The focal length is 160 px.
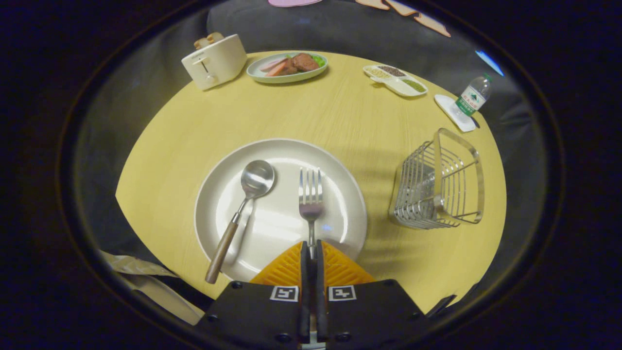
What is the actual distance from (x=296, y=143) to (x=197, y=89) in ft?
1.54

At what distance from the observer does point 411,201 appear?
5.87 inches

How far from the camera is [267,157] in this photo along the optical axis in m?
0.21

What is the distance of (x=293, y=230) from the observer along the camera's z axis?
185mm

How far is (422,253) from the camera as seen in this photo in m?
0.17

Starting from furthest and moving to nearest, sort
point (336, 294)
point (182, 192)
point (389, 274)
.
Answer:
1. point (182, 192)
2. point (389, 274)
3. point (336, 294)

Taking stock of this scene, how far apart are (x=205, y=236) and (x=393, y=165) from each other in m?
0.29

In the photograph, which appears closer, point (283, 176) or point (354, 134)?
point (283, 176)

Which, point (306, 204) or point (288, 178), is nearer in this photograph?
point (306, 204)

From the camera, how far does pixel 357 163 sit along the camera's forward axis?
221 mm

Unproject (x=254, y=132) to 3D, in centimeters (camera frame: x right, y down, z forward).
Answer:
(-9.8, -9.4, 24.3)

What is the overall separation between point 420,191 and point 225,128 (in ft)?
1.06

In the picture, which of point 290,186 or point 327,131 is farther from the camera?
point 327,131

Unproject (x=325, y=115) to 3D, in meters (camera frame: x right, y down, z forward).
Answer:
(0.021, -0.128, 0.252)

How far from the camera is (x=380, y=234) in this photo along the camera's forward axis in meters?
0.18

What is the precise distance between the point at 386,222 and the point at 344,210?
0.06m

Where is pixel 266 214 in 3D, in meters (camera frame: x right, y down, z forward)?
(-0.060, 0.048, 0.192)

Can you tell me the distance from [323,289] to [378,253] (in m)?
0.14

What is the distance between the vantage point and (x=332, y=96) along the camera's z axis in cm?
26.8

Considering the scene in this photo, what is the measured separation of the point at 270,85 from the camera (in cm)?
28.8

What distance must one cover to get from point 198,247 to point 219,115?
286 mm

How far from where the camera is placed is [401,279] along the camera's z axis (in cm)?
15.8

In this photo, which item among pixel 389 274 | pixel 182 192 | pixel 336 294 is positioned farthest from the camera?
pixel 182 192
